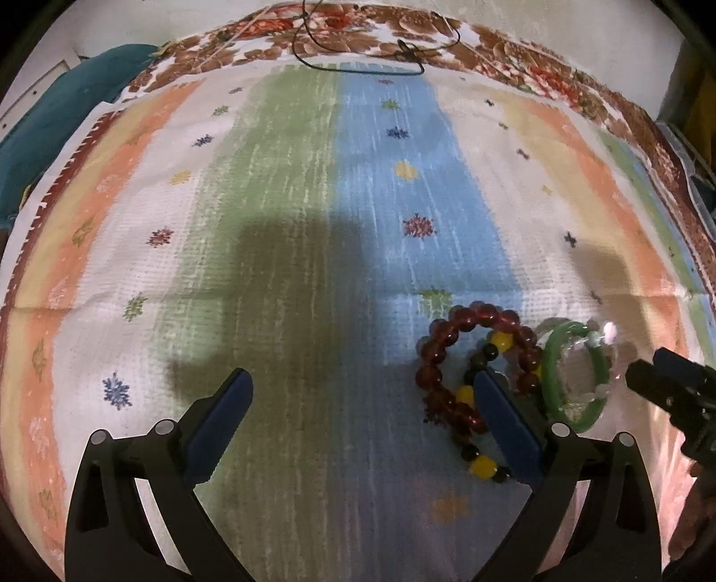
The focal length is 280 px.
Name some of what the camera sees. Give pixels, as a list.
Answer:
- red bead bracelet (452, 331)
- black cord (358, 71)

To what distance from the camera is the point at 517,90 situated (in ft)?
1.150

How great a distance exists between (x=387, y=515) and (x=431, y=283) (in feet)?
0.429

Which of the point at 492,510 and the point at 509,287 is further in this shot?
the point at 509,287

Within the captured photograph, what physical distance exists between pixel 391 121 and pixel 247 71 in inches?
10.90

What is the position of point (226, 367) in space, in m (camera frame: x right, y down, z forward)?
(-0.072, 0.038, 0.128)

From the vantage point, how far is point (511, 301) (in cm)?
15.5

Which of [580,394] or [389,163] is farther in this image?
[389,163]

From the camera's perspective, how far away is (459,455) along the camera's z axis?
0.119 m

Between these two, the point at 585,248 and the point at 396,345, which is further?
the point at 585,248

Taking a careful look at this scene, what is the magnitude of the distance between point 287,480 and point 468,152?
28.7 centimetres

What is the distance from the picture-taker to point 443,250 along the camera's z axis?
0.170 meters

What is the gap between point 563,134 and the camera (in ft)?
0.956

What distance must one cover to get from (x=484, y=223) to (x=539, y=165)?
0.143 meters

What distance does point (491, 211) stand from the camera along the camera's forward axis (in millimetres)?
189

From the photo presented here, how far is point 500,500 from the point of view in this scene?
4.16 inches

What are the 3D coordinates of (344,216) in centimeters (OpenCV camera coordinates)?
(-1.2, -5.2, 17.6)

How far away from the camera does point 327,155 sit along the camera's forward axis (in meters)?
0.203
